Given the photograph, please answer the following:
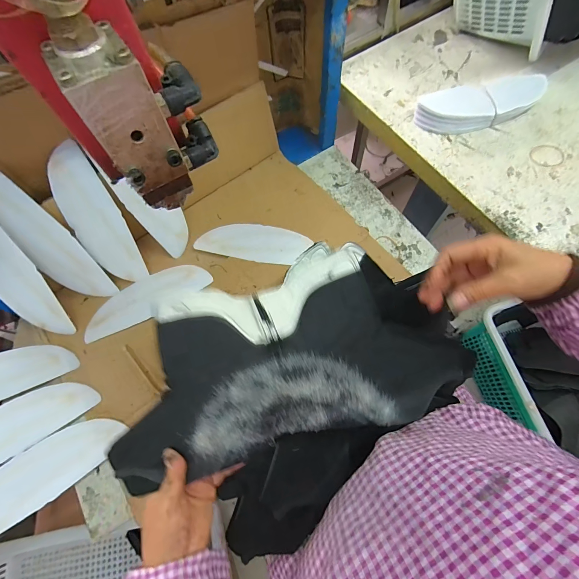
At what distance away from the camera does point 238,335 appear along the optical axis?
35.4cm

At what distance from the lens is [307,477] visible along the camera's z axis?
384 millimetres

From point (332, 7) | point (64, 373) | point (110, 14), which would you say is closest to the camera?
point (110, 14)

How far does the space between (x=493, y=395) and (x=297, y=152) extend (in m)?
0.931

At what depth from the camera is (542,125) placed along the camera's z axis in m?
0.520

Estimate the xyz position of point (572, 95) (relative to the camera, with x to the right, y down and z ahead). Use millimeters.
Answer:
(522, -357, 551)

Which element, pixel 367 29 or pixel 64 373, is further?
pixel 367 29

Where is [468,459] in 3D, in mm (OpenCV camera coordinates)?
(152, 144, 254)

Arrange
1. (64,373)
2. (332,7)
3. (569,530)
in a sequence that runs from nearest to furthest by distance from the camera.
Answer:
(569,530)
(332,7)
(64,373)

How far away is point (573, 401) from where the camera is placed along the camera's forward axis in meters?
0.850

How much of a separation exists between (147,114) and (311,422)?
330 millimetres

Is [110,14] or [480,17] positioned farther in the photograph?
[480,17]

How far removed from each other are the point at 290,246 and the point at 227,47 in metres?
0.302

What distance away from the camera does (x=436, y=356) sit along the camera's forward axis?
13.74 inches

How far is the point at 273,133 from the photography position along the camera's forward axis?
1.900ft

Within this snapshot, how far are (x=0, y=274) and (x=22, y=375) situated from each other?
15.0cm

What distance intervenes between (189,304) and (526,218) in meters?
0.502

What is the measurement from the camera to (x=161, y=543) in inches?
11.56

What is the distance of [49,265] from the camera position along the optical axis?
457mm

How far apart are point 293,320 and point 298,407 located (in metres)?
0.101

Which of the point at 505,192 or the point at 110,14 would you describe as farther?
the point at 505,192

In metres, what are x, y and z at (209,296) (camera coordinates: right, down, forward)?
(-0.096, 0.008, 0.357)

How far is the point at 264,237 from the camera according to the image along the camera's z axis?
1.704ft
